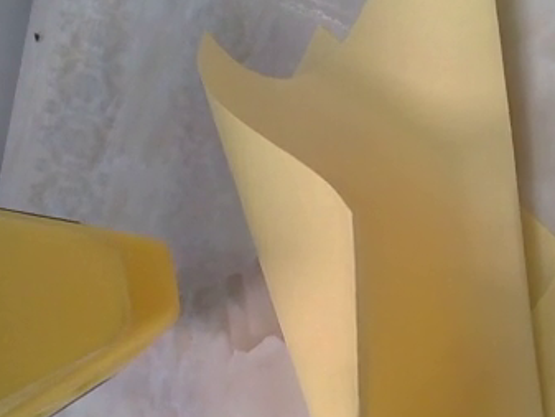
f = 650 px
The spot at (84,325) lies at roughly 9 centimeters from the camera.
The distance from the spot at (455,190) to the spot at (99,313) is 6 centimeters.
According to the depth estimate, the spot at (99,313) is 10 centimeters from the camera.
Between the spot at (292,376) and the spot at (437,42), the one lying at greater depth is the spot at (292,376).
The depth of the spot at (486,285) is 9 centimeters.
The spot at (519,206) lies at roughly 9 centimeters from the camera.
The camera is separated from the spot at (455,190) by 10 centimeters.
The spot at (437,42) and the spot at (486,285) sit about 4 centimeters from each other.
